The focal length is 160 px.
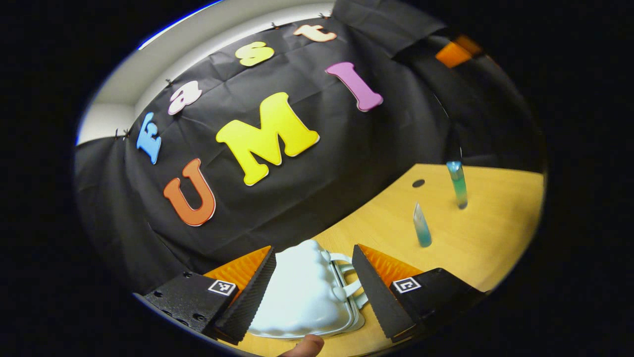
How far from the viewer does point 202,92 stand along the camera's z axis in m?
0.51

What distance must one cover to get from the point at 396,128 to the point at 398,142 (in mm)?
69

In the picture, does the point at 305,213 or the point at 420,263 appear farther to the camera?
the point at 305,213

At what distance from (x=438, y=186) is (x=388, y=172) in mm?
223

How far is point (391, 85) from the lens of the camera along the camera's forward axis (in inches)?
21.67

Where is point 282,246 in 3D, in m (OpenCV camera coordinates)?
(-0.138, 0.296, 0.581)

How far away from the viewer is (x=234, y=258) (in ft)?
1.83

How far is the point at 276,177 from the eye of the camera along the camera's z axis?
54.8 centimetres

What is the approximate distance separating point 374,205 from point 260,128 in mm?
539

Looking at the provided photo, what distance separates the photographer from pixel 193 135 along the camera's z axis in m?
0.52

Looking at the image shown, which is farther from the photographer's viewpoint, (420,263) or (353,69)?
(353,69)

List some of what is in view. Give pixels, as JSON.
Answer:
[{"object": "taller blue-green bottle", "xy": [458, 183]}, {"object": "suitcase", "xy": [302, 298]}, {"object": "tabletop", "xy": [490, 223]}, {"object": "small clear blue-tinted bottle", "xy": [421, 225]}]

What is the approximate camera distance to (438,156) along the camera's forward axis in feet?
1.98

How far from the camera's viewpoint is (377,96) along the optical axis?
545 mm

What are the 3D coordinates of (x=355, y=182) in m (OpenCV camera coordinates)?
(0.150, 0.006, 0.585)

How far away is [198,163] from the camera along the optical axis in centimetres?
53.0

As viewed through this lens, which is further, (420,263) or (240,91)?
(240,91)
